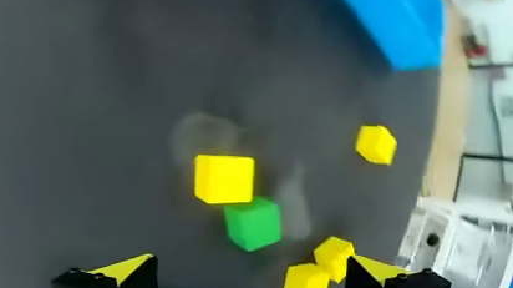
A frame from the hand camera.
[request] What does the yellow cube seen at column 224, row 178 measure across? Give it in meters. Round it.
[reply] 0.04 meters
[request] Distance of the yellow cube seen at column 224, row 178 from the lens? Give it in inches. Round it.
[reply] 6 inches
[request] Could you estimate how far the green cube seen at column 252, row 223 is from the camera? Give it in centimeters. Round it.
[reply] 17 centimeters
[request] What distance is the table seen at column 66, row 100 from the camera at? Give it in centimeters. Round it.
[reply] 13 centimeters
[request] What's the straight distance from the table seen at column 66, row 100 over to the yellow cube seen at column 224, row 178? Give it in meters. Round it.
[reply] 0.12 meters
